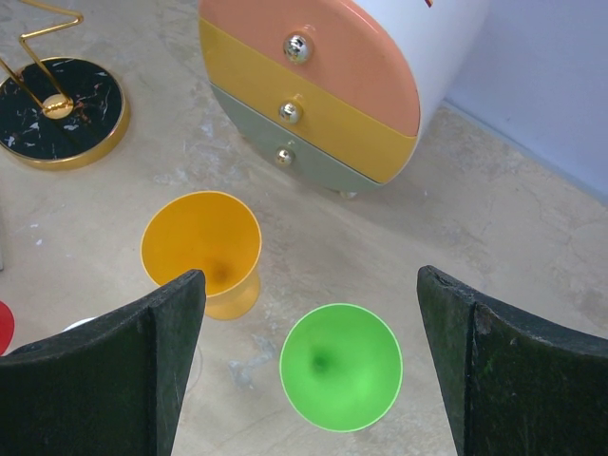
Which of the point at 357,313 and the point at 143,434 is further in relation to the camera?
the point at 357,313

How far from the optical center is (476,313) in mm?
96

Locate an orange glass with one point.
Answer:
(201, 242)

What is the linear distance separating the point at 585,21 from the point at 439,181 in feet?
0.740

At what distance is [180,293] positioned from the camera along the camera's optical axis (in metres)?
0.123

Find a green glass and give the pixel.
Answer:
[340,366]

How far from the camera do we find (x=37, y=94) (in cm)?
45.3

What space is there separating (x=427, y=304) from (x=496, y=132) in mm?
500

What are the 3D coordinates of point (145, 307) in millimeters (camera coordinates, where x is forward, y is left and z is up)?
(101, 45, -20)

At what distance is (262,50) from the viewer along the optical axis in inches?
12.31

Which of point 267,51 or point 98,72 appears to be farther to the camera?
point 98,72

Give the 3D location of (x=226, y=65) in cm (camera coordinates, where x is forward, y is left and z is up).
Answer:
(35.6, 8.1, 16.1)

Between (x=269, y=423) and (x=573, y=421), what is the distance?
1.212 ft

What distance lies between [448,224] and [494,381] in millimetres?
419

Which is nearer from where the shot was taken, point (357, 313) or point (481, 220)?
point (357, 313)

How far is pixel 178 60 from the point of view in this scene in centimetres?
51.9

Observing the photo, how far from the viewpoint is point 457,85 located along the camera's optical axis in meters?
0.542

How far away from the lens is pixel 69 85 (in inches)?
18.20

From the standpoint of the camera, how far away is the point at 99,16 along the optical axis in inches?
20.84
